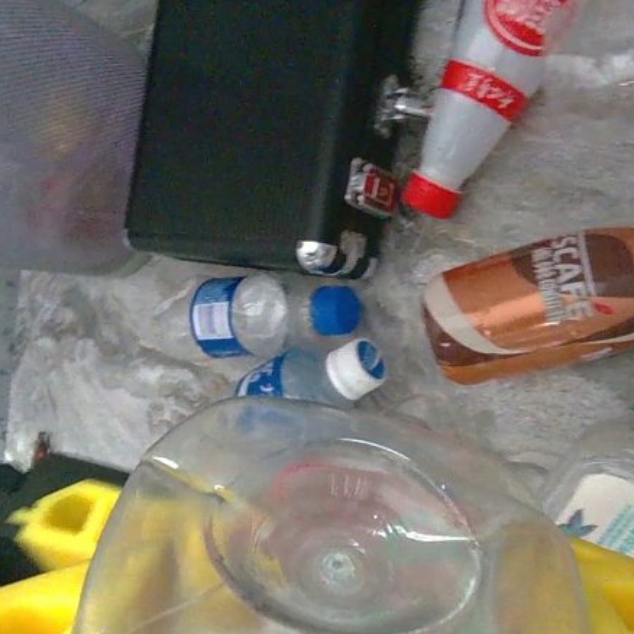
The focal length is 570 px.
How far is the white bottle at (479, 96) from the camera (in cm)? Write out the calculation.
True size ≈ 4.4 cm
Edge pixels: (441, 79), (519, 115)
Size in the image = √((519 − 441)² + (115 − 79)²) = 86 px
Depth = focal length × true size / size in the image = 570 × 4.4 / 86 = 29.2 cm
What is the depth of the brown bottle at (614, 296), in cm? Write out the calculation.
True size ≈ 5.1 cm
Edge pixels: (600, 229), (625, 347)
Size in the image = √((625 − 600)² + (347 − 229)²) = 121 px
Depth = focal length × true size / size in the image = 570 × 5.1 / 121 = 24.0 cm
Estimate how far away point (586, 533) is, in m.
0.22
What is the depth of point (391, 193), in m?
0.34
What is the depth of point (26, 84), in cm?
40.1
